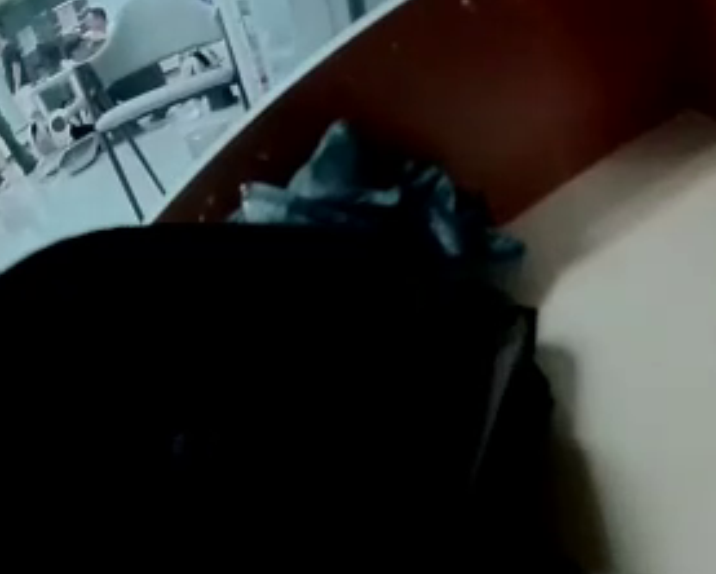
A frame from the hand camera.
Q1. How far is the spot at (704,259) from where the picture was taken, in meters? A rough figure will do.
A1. 0.11 m

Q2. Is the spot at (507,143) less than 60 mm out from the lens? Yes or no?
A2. No

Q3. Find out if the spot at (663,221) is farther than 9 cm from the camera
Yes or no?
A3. Yes

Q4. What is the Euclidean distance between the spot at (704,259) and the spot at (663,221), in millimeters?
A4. 23 mm

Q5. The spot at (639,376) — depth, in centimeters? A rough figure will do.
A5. 10 cm

